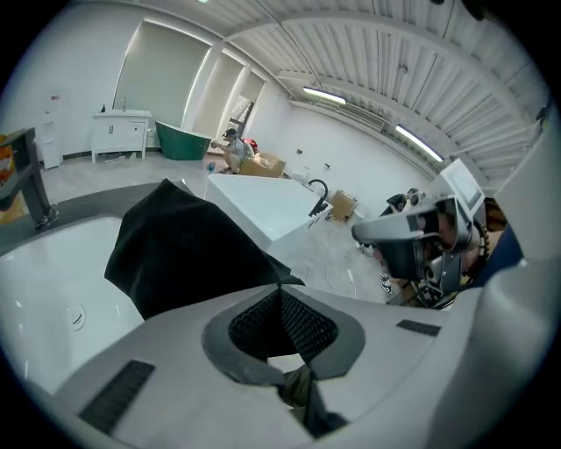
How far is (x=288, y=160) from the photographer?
184.23 inches

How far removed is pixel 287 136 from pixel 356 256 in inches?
178.14

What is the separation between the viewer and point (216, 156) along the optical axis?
3.438 m

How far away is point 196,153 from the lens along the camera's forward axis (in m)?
2.465

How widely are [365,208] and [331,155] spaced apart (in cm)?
197.9

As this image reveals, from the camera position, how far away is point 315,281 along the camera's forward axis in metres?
1.396

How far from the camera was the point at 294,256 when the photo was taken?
1.596m

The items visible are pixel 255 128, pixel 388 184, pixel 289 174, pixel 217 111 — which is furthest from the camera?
pixel 289 174

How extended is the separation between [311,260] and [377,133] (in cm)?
379.2

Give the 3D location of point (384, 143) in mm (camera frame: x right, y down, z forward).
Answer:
(3093, -2264, 2896)

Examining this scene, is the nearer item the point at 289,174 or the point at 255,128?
the point at 255,128

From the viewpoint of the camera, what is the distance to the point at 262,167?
8.452 feet

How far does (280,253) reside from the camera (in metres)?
1.061

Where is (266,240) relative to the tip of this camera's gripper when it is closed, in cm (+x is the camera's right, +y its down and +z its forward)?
(-6.5, 4.9, 57.5)

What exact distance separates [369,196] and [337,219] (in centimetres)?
131.0

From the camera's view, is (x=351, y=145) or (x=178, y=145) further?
(x=351, y=145)

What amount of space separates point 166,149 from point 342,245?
3940 mm

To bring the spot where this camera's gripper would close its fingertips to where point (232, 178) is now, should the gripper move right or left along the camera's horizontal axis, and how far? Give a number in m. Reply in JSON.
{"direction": "left", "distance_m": 0.394}

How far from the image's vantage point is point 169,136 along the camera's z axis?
1.772 metres

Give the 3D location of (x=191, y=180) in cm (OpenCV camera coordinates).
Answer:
(-139.6, -66.5, 187.6)

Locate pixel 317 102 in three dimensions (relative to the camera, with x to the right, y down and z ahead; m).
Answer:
(1.289, -3.848, 3.320)

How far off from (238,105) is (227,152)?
6.948ft

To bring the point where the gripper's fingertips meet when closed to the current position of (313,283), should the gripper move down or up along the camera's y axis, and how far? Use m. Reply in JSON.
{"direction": "down", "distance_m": 0.643}

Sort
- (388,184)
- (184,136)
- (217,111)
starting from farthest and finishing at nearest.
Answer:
(388,184) > (217,111) > (184,136)

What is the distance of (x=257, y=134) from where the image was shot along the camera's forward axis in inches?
155.16

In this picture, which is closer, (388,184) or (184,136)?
(184,136)

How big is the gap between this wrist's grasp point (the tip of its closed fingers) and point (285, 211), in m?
0.892
